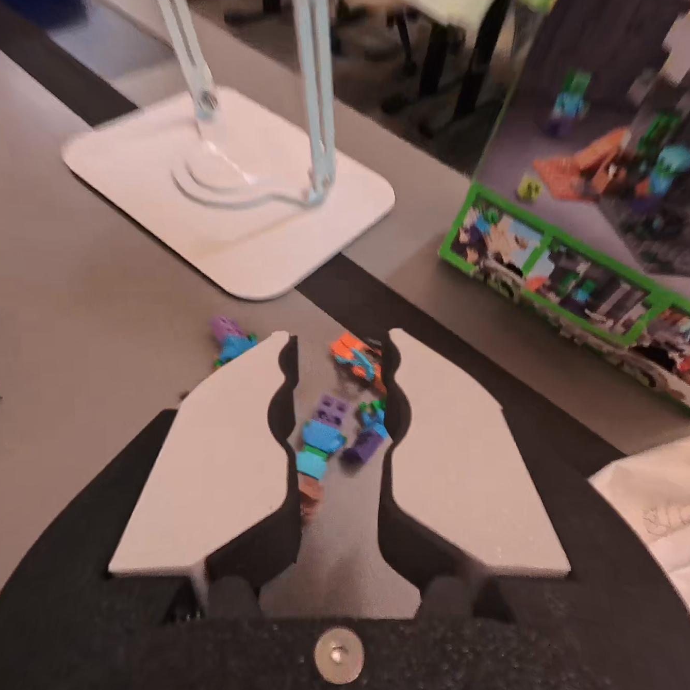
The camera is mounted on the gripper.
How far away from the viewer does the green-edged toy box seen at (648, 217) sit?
roughly 21.2 cm
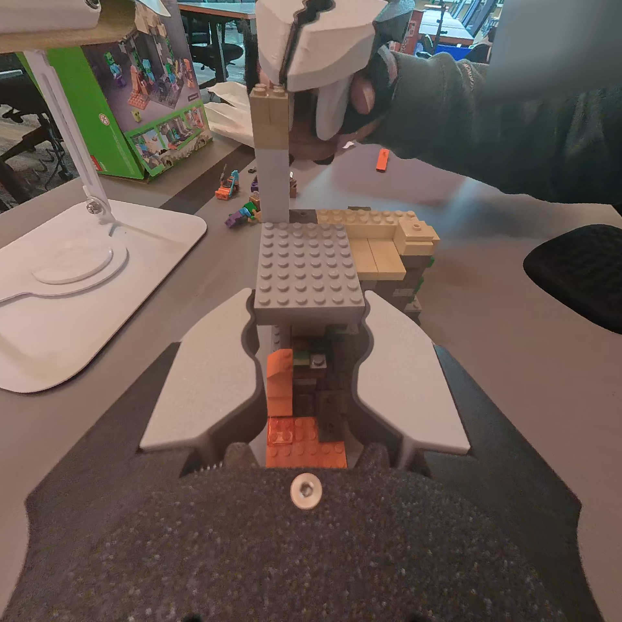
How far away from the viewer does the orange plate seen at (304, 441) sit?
roughly 16.6 cm
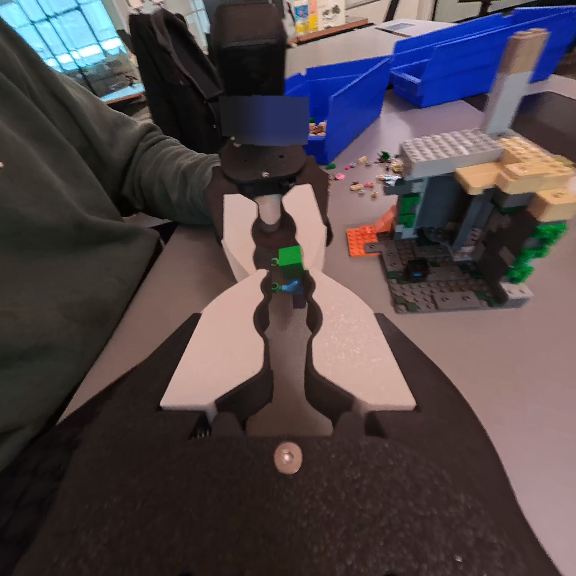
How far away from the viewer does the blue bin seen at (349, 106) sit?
roughly 42.5 cm
